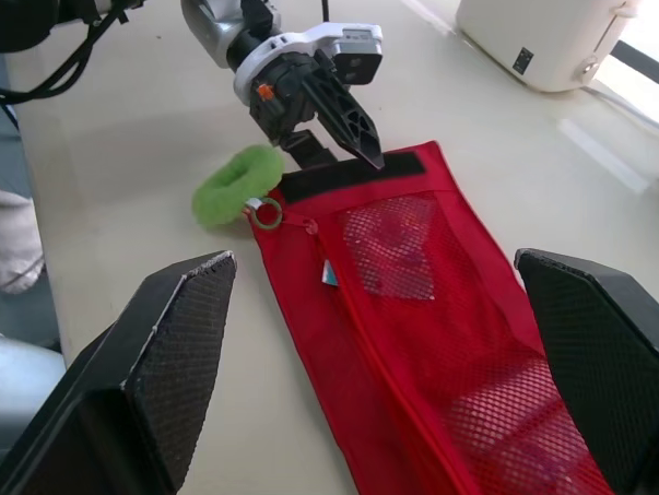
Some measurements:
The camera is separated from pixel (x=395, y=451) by 9.7 inches.
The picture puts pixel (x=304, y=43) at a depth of 12.6 inches.
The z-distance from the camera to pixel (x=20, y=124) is 14.5 inches.
